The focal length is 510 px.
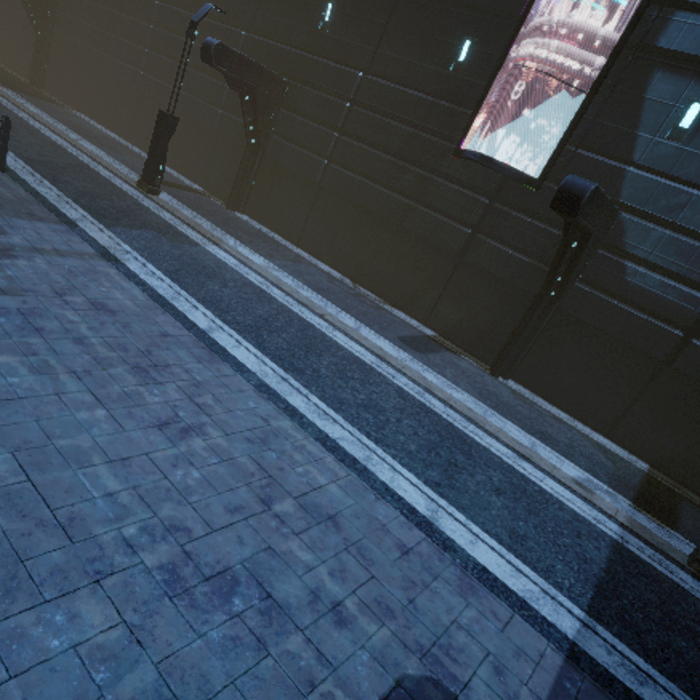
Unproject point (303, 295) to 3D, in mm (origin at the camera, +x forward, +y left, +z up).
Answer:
(13826, 1324, 1393)

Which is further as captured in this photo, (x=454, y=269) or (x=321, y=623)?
(x=454, y=269)

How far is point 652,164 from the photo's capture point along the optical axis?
45.3ft

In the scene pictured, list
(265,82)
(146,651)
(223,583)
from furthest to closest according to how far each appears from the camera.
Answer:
(265,82) → (223,583) → (146,651)

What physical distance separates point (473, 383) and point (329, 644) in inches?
390

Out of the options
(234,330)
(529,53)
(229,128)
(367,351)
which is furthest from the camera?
(229,128)

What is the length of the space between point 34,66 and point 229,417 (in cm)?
3120

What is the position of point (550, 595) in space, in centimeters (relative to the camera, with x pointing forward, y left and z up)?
(649, -246, -309)

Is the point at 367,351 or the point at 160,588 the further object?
the point at 367,351

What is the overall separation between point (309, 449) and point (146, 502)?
269cm

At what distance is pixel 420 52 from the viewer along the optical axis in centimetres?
1688

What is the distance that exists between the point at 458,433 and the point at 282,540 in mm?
5585

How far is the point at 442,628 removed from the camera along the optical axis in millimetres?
5074

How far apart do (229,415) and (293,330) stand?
175 inches

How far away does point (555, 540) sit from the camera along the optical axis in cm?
785

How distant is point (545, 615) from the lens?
6059 mm

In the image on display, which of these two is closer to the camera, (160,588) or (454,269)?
(160,588)

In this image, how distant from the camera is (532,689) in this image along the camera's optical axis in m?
4.91

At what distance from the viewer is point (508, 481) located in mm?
9022

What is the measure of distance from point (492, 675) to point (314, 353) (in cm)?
669

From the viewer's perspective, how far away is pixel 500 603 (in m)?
5.88

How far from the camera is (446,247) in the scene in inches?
644

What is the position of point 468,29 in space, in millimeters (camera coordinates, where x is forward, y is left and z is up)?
(16093, -3226, 9043)
